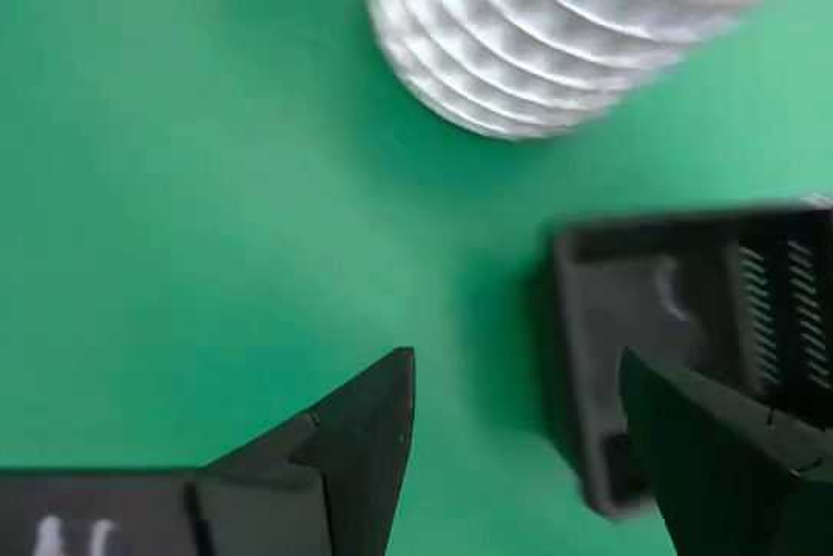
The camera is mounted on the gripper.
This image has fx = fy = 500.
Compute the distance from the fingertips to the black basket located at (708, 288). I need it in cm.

Approx. 22.0 centimetres

